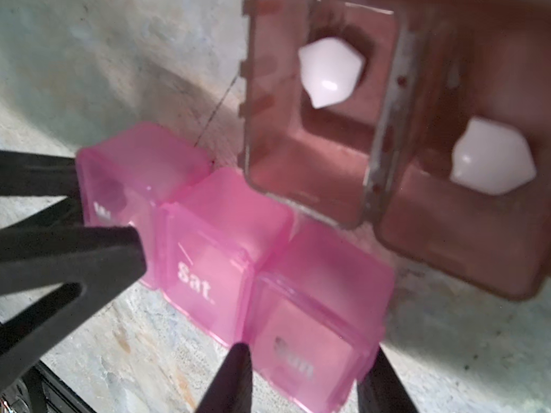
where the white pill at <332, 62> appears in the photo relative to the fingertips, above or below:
above
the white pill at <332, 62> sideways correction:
0.3 in right
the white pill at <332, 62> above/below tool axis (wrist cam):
2.8 in up
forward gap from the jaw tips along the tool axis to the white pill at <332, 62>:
0.5 in
